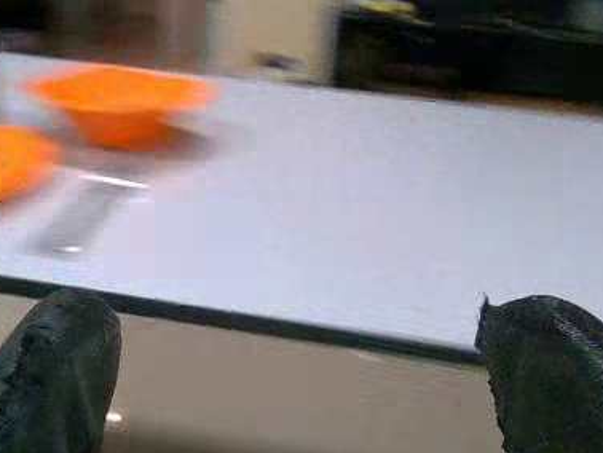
In this picture, how far from the camera is the point at (141, 196)?
1) 1.088 m 2) 0.385 m 3) 0.769 m 4) 0.544 m
4)

Tell me whether the point at (37, 230) is closer to the camera than the point at (72, 85).
1) Yes 2) No
1)

The point at (74, 168) or the point at (326, 110): which one is nearer the camera?
1) the point at (74, 168) 2) the point at (326, 110)
1)

What is the depth value of the point at (153, 283)?
1) 0.255 m 2) 0.426 m
2)

In three-dimensional space, how far apart are the point at (74, 168) and the point at (326, 110)?
1) 0.728 m 2) 1.388 m 3) 0.382 m
3)

depth from camera for the point at (56, 303)
1) 0.085 m 2) 0.058 m
1)

Determine the distance from the point at (37, 230) to the point at (141, 196).
1) 0.217 m 2) 0.472 m 3) 0.045 m 4) 0.099 m
4)

